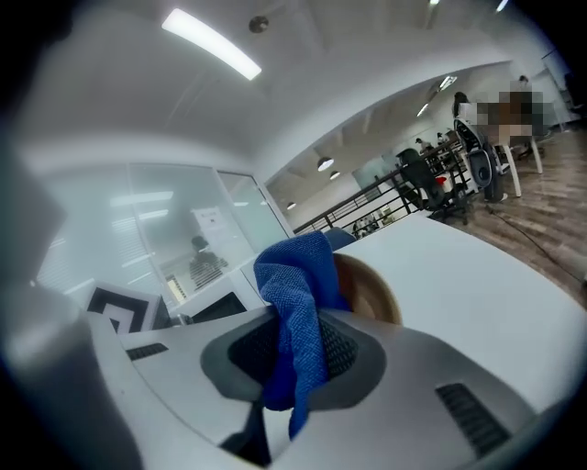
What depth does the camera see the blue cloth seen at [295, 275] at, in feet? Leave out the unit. 0.3
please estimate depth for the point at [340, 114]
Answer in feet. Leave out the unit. 5.8
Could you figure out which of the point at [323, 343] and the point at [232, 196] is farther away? point at [232, 196]
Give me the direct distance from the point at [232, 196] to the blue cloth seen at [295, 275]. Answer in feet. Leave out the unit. 6.4
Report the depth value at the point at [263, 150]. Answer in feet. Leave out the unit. 7.6
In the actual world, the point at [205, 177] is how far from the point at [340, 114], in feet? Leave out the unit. 7.3
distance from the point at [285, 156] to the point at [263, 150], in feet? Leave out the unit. 1.5
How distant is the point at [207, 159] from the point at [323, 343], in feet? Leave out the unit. 7.1
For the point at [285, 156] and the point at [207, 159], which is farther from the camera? point at [285, 156]
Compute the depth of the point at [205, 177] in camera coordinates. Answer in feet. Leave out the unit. 4.7
